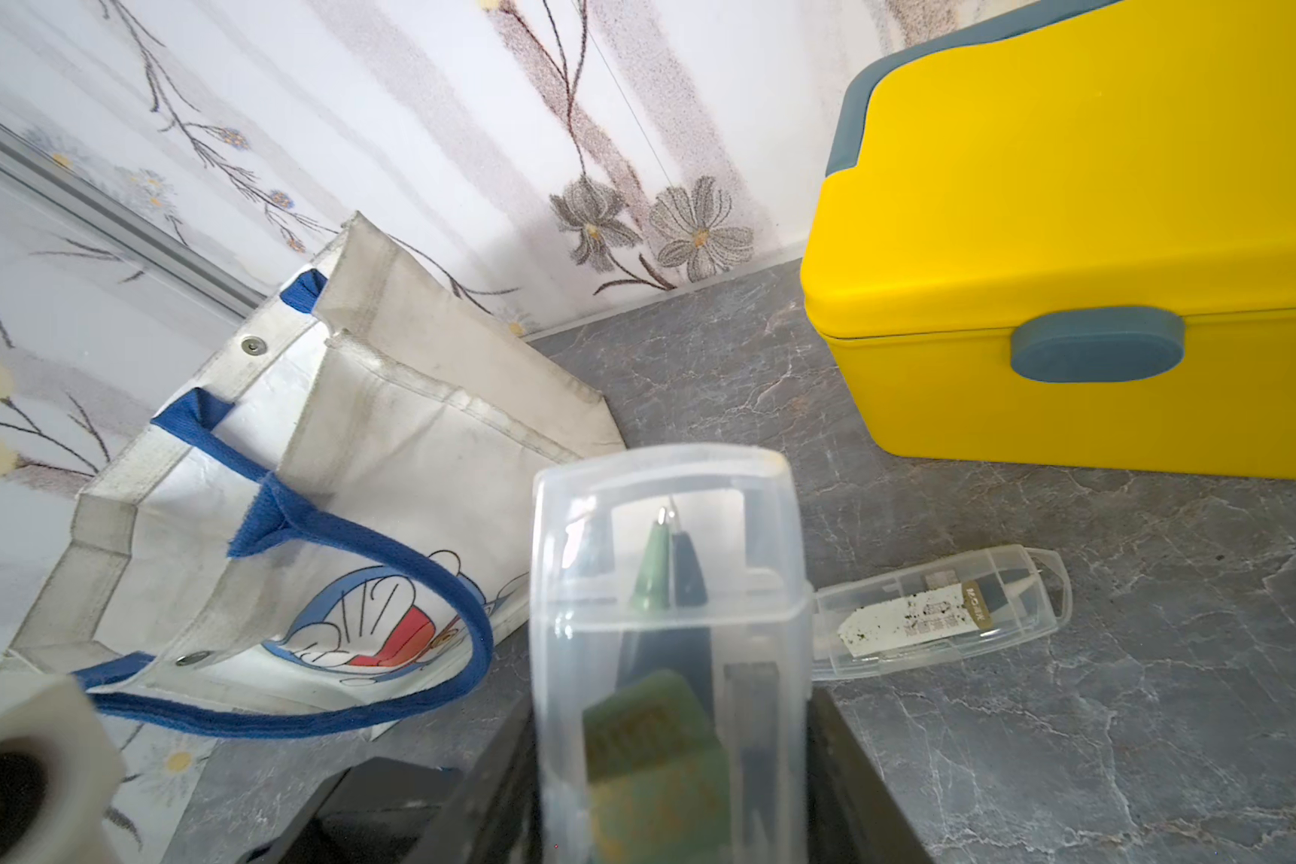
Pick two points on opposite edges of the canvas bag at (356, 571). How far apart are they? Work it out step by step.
True size ≈ 28.8 cm
Endpoints: (153, 419), (486, 668)
Size in pixels = √((486 − 153)² + (668 − 419)²) = 416 px
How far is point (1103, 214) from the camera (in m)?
0.167
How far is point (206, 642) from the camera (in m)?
0.226
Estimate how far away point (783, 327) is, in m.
0.418
